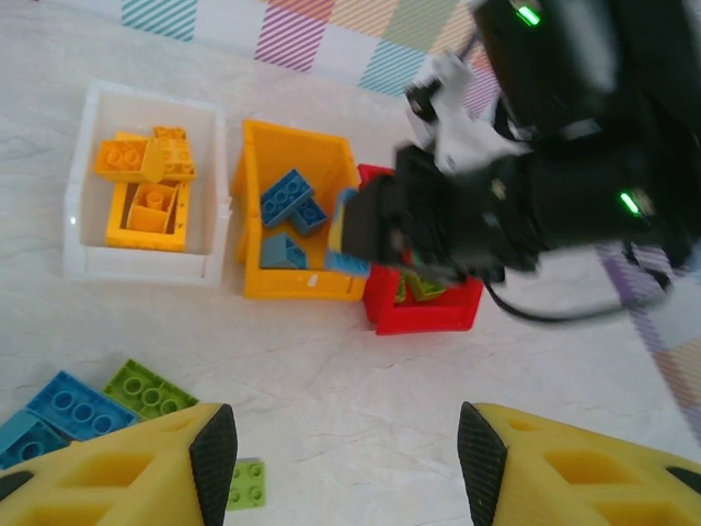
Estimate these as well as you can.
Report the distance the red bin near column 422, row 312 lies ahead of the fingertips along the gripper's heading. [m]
0.302 meters
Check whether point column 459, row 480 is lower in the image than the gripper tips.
Yes
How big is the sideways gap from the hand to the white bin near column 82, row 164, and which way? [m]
Left: 0.206 meters
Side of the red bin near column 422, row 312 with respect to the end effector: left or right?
Right
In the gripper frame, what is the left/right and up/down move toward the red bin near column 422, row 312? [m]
Right: 0.079 meters, then down: 0.163 meters
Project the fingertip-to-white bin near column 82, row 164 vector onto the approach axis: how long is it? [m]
0.269 meters
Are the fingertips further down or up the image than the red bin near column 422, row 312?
Down
